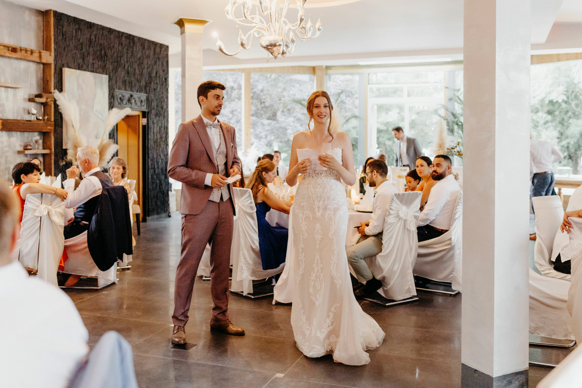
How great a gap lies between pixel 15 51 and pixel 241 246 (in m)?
5.09

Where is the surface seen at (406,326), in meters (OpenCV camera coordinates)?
(0.92, 1.05, 3.84)

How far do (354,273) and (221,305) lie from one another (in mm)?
1491

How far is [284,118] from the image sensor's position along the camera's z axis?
13492mm

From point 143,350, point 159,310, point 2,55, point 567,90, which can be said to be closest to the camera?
point 143,350

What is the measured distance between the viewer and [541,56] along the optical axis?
11484mm

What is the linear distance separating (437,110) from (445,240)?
9.01 metres

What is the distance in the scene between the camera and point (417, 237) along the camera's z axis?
4.95 m

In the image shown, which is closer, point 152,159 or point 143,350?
point 143,350

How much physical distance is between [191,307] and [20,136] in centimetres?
482

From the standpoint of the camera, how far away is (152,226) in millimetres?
9516

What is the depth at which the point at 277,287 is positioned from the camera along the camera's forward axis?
4500 mm

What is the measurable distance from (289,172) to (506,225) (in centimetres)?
148

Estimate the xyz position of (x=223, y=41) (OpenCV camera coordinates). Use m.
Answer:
(-1.28, -2.90, 9.19)

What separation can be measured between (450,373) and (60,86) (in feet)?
24.8

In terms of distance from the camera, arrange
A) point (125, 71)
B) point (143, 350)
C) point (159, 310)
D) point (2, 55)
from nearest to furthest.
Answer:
point (143, 350)
point (159, 310)
point (2, 55)
point (125, 71)

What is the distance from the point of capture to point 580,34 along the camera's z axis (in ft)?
30.2

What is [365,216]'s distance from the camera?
16.0ft

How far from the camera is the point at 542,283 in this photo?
3291mm

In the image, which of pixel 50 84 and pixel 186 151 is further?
pixel 50 84

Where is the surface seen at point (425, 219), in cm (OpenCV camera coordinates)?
(135, 26, 488)

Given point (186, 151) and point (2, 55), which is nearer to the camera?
point (186, 151)

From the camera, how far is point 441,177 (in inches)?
196
